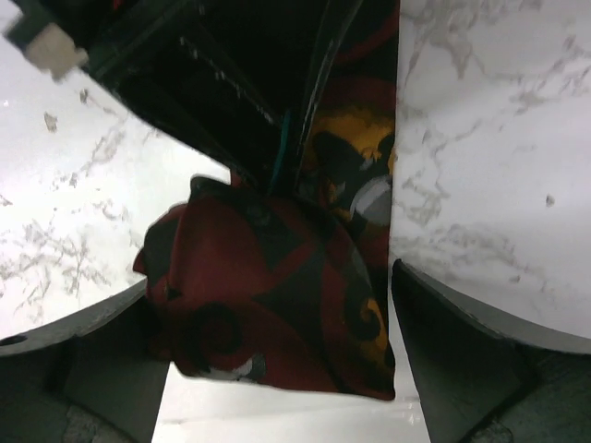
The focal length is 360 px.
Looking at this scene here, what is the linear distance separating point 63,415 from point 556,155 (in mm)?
172

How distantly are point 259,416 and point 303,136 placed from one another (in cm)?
13.6

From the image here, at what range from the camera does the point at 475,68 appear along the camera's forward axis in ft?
0.461

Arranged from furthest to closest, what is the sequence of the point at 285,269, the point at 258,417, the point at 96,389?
the point at 258,417
the point at 285,269
the point at 96,389

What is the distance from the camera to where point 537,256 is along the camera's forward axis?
14.1 cm

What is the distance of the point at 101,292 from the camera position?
7.53 inches

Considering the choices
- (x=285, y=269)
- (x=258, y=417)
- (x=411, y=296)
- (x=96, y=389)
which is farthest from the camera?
(x=258, y=417)

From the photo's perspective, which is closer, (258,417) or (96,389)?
(96,389)

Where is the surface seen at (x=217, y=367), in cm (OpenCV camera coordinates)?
(-2.2, 4.2, 10.3)

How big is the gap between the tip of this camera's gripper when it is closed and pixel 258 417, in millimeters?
80

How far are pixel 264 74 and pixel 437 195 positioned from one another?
0.282 ft

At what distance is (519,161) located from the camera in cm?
13.9

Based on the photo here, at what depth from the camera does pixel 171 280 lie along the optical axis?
0.333 ft

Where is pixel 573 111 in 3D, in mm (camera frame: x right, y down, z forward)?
(105, -42, 134)

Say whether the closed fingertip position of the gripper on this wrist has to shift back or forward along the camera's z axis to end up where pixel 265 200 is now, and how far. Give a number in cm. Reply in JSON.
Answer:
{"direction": "back", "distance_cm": 2.9}

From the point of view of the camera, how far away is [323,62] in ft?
0.331

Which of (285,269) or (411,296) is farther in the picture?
(411,296)

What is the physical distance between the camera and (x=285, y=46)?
0.100 m

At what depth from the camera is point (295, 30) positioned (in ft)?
0.318

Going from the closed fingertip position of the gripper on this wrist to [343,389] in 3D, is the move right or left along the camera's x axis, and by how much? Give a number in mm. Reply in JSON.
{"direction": "right", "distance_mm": 17}

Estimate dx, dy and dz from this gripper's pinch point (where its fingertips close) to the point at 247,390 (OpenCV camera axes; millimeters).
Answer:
(-21, 61, 26)

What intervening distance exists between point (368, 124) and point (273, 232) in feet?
0.220

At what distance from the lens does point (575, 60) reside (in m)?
0.132

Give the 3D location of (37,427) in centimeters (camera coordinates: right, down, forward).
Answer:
(-4.7, 3.7, 6.5)

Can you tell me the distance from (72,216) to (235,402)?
0.425 ft

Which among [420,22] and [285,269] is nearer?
[285,269]

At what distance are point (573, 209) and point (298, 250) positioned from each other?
109mm
